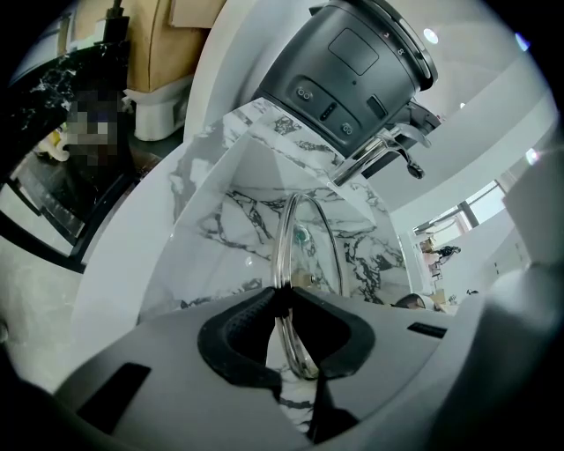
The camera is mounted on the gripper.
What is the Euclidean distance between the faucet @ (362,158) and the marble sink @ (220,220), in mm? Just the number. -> 302
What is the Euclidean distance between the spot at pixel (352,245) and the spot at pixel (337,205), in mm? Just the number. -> 188
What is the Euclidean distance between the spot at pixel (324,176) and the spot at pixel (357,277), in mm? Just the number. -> 298
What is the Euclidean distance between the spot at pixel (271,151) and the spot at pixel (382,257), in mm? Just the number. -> 371
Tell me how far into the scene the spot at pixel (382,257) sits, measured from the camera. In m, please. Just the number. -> 0.299
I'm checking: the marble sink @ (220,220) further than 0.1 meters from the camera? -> Yes
